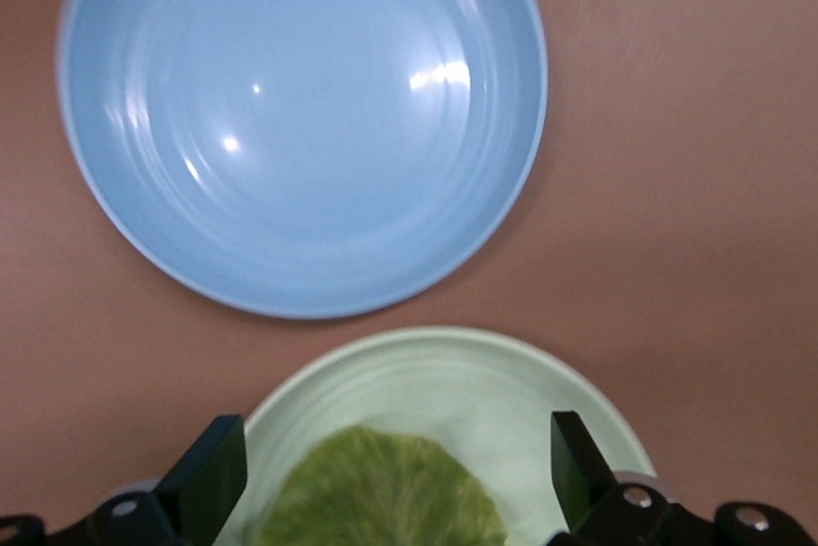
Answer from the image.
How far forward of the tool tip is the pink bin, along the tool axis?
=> I can't answer that: there isn't a pink bin in the photo.
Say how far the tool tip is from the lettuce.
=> Approximately 7.2 centimeters.
